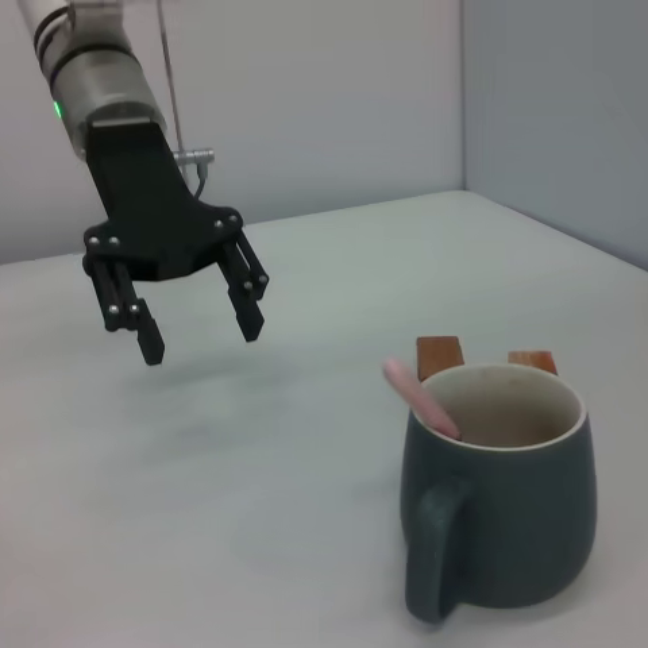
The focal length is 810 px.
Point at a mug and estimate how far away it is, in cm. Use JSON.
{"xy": [498, 502], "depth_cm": 34.7}
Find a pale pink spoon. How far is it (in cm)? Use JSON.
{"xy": [402, 378], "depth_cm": 34.8}
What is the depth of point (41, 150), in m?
0.874
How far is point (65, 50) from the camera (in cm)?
51.8
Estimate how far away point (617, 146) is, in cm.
74.9
